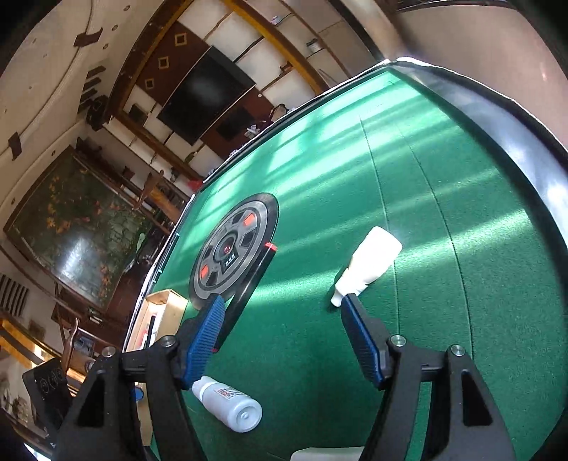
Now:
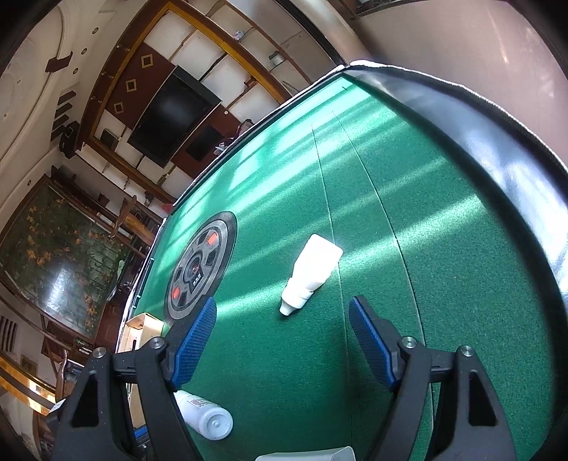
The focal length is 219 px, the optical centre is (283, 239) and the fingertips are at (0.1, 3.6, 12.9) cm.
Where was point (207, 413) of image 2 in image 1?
[238, 405]
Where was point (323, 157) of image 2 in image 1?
[374, 149]
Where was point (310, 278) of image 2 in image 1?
[368, 270]
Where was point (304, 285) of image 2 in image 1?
[362, 278]
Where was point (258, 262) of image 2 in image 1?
[304, 249]
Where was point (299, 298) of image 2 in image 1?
[354, 289]
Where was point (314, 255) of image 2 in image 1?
[375, 247]
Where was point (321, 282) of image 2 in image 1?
[377, 275]
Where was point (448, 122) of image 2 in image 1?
[500, 134]
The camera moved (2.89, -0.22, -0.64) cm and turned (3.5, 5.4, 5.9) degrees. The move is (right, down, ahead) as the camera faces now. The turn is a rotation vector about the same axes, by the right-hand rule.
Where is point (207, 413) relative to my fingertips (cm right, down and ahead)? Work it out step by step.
Same point in image 1: (238, 405)
Lens distortion: too large to triangulate
Estimated depth ≈ 12.4 cm
Right of the camera ≈ -6.0 cm
Down from the camera ≈ 13.8 cm
Offset = (right, down, depth) - fingertips = (-6.0, 13.8, 12.4) - (0.1, 3.6, 12.9) = (-6.1, 10.2, -0.5) cm
Between the fingers? no
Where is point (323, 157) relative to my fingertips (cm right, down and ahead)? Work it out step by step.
Same point in image 1: (374, 149)
Lens distortion: too large to triangulate
Estimated depth ≈ 26.4 cm
Right of the camera ≈ 5.1 cm
Down from the camera ≈ -10.5 cm
Offset = (right, down, depth) - fingertips = (5.1, -10.5, 26.4) - (0.1, 3.6, 12.9) = (5.0, -14.1, 13.5) cm
Between the fingers? no
